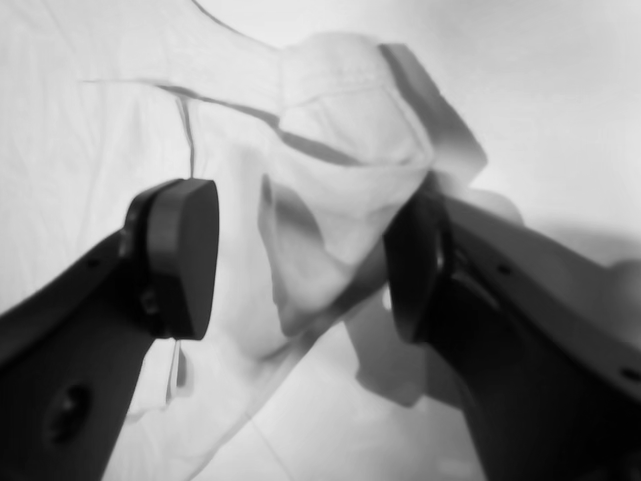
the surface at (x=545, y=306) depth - 6.6 cm
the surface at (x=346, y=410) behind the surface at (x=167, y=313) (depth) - 5.9 cm
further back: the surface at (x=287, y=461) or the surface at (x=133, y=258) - the surface at (x=287, y=461)
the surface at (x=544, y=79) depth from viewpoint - 8.9 cm
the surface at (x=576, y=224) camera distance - 9.2 cm
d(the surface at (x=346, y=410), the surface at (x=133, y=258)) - 10.4 cm
